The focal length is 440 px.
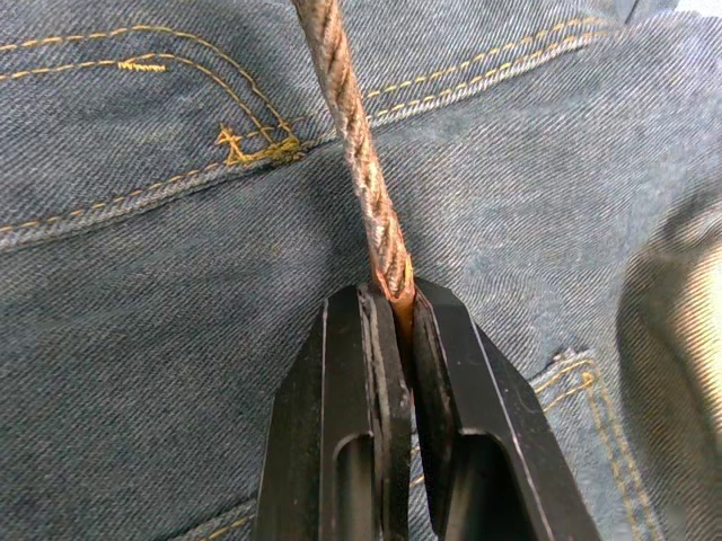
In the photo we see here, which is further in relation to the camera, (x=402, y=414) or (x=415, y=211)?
(x=415, y=211)

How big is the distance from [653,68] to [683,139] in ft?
0.071

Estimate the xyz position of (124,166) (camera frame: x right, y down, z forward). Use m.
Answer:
(-0.049, -0.021, 0.090)

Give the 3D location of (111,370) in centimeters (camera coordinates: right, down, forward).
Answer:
(-4.7, 1.9, 8.2)

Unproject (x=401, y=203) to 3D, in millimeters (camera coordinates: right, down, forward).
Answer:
(9, -14, 100)

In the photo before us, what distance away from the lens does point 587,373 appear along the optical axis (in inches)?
4.54

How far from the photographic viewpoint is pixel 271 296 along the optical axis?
0.308 ft

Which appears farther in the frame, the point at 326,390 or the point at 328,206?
the point at 328,206

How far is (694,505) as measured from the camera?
0.118m

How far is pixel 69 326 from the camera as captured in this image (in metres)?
0.082

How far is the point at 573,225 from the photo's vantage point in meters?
0.119

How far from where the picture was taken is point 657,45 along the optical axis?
0.377ft

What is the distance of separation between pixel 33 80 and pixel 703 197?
0.567 feet

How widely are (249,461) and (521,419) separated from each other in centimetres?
5.5

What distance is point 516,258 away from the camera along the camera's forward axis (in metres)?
0.112

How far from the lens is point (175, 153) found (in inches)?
3.70

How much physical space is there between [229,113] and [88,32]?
0.032 m

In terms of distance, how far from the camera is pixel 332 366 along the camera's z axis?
0.213ft

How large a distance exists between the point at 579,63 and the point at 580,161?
0.088ft

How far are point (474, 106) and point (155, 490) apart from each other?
0.367 ft

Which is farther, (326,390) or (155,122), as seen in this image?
(155,122)
